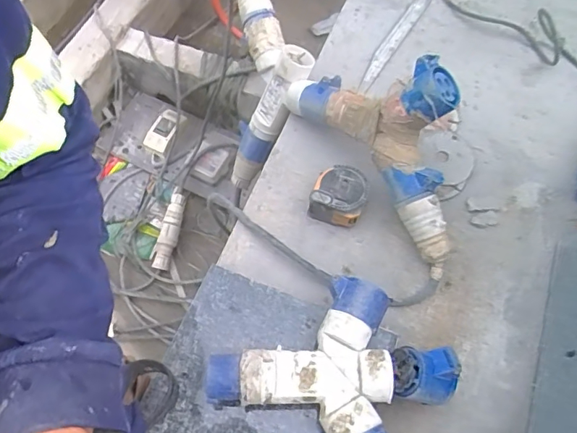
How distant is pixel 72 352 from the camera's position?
0.282 metres

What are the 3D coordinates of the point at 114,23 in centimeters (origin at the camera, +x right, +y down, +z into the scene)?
(-51.2, -56.6, 143.6)

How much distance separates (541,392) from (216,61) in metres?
1.158

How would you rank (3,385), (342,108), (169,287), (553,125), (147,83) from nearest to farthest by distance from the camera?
(3,385), (342,108), (553,125), (169,287), (147,83)

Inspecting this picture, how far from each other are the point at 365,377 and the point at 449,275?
0.189 m

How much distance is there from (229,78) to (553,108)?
0.891 meters

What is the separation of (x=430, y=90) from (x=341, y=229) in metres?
0.196

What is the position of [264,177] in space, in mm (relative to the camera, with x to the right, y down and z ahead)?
(-31, -51, 643)

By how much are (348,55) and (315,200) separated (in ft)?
0.939

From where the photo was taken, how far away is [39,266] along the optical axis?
0.307 meters

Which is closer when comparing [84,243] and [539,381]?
[84,243]

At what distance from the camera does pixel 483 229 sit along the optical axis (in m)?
0.608

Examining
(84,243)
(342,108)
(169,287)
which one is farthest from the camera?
(169,287)

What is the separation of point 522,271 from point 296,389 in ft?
1.019

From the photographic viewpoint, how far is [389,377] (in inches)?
17.77

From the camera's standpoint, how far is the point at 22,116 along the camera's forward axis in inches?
11.51

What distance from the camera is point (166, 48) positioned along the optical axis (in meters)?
1.409

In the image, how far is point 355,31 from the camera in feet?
2.471

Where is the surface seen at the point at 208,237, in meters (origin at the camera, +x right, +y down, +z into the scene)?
(-0.221, 0.057, 1.358)

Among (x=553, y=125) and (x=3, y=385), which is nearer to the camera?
(x=3, y=385)

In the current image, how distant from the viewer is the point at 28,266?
0.999 ft

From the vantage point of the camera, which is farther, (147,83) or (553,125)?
(147,83)

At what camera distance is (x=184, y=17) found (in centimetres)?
168.3
